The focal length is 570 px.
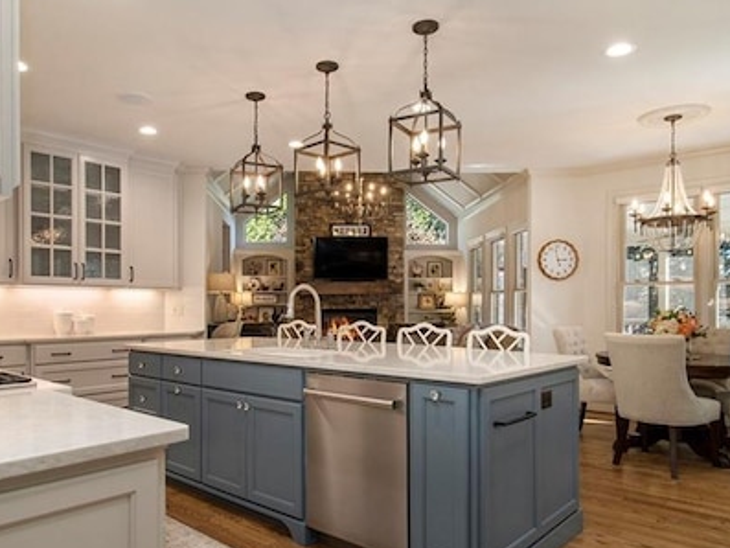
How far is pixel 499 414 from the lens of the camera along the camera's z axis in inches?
87.2

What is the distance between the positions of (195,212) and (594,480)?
14.5ft

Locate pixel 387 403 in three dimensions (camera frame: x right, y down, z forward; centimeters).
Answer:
(8, 54, 232)

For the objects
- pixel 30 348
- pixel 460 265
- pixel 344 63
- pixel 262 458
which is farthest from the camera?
pixel 460 265

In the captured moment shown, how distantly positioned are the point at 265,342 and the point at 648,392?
2571 mm

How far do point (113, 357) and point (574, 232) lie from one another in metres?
4.95

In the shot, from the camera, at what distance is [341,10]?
9.66ft

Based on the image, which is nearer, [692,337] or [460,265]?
[692,337]

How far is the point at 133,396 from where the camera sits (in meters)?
3.63

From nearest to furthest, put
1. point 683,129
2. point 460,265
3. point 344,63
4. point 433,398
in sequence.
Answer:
point 433,398 < point 344,63 < point 683,129 < point 460,265

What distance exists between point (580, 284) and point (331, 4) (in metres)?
4.59

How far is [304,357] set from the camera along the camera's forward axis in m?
2.77

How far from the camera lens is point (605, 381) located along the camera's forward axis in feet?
16.1

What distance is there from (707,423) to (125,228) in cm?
497

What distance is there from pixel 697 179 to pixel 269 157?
13.5 feet

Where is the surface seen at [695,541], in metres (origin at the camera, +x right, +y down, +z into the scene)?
(1.58, 1.29, 2.78)

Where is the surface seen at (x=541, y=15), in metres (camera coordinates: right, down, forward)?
(0.88, -1.30, 3.10)

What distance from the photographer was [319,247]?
10.7 metres

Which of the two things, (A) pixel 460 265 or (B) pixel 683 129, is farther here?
(A) pixel 460 265

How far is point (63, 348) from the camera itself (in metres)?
4.51

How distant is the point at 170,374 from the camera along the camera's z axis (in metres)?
3.30

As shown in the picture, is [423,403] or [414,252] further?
[414,252]

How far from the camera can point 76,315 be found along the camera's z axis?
506cm
